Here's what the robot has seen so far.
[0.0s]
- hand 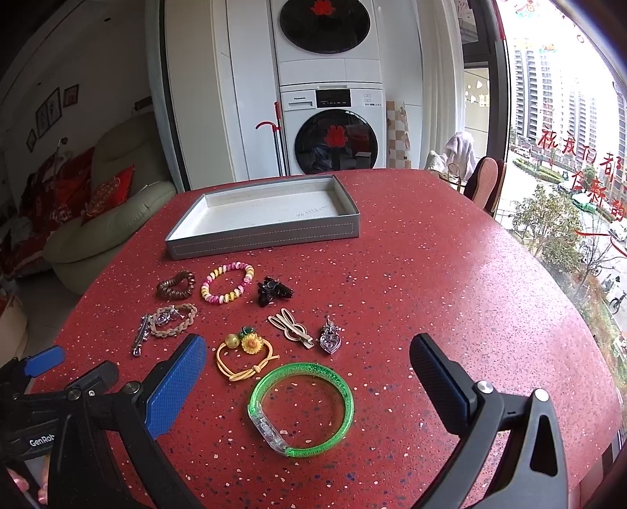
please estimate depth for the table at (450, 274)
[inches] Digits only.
10.2

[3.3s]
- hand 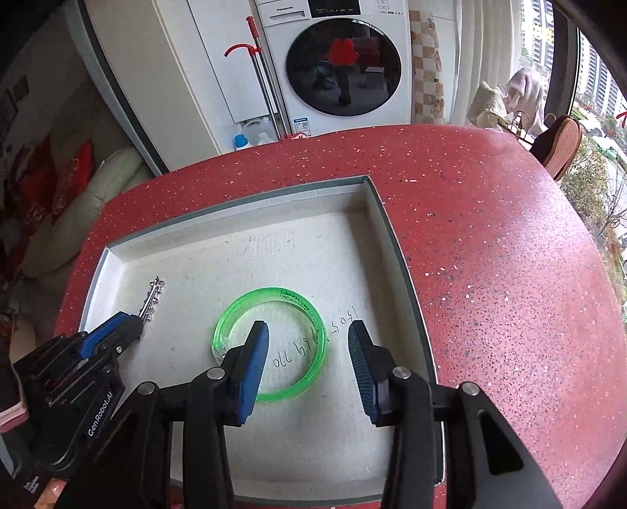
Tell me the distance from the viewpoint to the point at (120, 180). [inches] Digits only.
26.2

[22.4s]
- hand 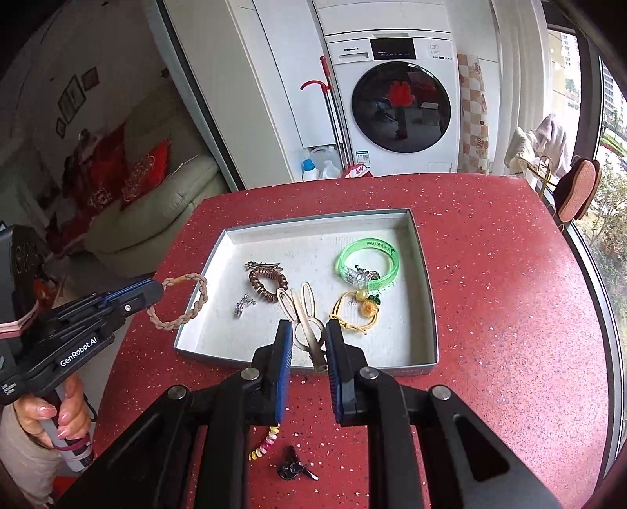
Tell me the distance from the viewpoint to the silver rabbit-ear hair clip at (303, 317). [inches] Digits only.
5.3

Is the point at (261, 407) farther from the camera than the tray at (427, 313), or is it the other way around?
tray at (427, 313)

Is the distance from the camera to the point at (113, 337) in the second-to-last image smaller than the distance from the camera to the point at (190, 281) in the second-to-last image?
yes

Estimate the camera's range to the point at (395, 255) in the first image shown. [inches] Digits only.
11.8

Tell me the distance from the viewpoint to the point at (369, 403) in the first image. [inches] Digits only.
6.1

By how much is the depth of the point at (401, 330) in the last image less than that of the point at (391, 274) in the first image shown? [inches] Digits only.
1.4

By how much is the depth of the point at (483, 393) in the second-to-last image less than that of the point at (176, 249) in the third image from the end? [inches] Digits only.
10.6

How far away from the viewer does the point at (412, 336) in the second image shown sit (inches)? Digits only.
4.9

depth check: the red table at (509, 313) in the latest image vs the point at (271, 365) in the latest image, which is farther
red table at (509, 313) in the latest image

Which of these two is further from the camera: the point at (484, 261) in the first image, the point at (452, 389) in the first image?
point at (484, 261) in the first image

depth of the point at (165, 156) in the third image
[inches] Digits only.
45.6

